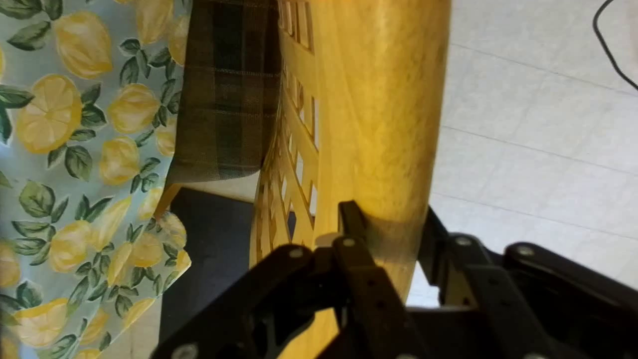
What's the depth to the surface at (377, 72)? ~13.0 cm.
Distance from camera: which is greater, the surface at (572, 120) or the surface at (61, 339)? The surface at (572, 120).
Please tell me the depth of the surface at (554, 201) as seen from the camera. ~137.3 cm.
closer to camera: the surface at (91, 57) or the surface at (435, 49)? The surface at (435, 49).
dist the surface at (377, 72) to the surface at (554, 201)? ~151.3 cm.
